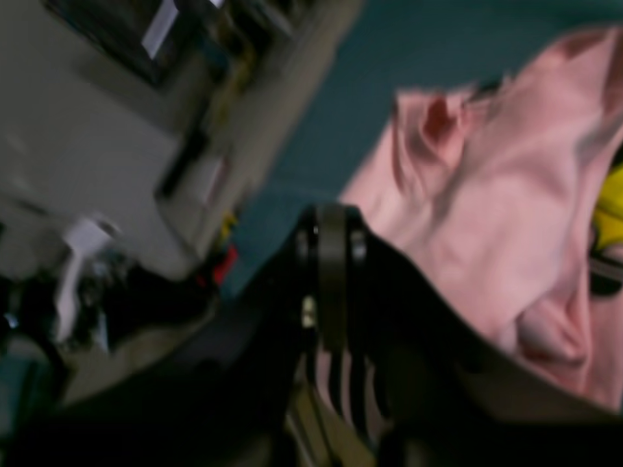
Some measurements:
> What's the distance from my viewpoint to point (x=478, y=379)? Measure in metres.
About 0.052 m.
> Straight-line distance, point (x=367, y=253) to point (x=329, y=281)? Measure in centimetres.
About 1.2 cm.
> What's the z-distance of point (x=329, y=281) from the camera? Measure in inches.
About 3.5 in.
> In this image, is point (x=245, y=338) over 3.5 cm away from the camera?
Yes.
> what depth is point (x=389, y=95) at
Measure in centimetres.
About 39.5 cm.
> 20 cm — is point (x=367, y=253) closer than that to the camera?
Yes.
